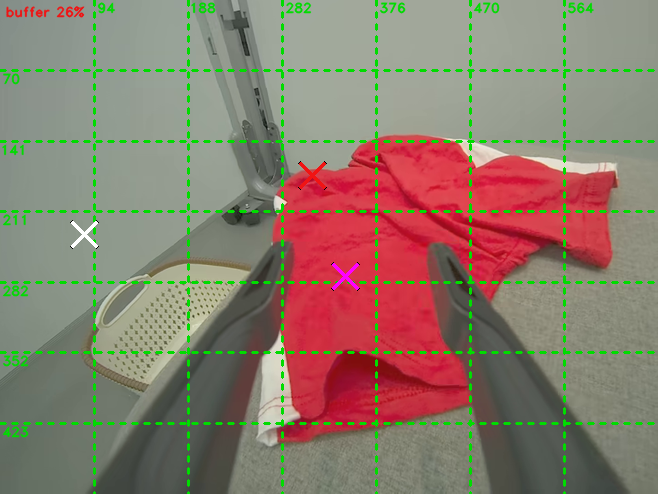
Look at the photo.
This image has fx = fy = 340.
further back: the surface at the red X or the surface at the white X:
surface at the white X
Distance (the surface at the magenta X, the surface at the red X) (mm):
137
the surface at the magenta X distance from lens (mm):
267
